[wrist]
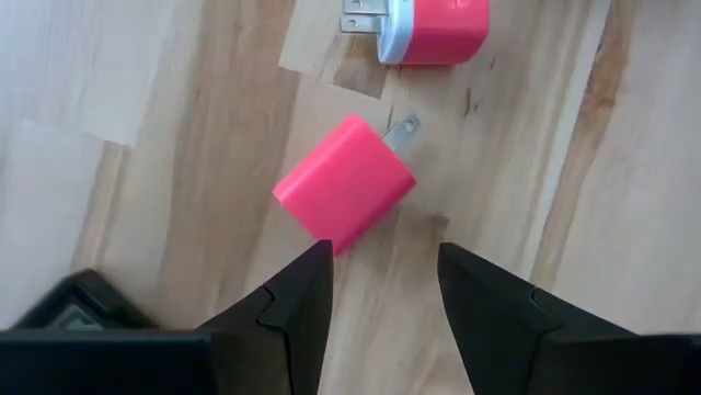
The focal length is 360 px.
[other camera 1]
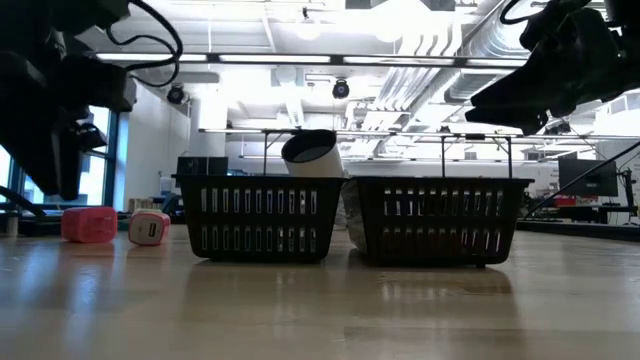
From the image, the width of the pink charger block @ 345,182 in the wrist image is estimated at 40mm.
